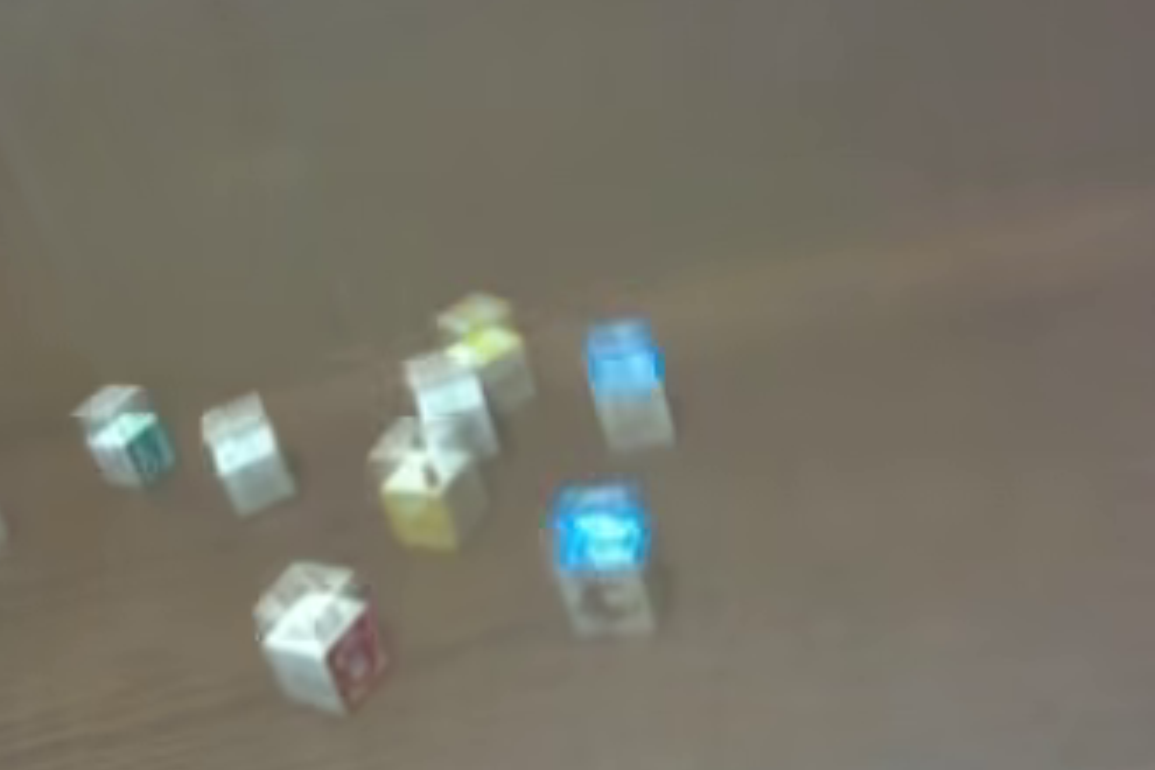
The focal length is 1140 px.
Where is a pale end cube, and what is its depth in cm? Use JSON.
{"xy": [323, 645], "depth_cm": 39.3}
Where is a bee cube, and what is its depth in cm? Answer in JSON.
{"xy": [603, 523], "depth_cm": 39.8}
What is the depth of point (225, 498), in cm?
57.2
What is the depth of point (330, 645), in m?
0.393
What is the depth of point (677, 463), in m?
0.475
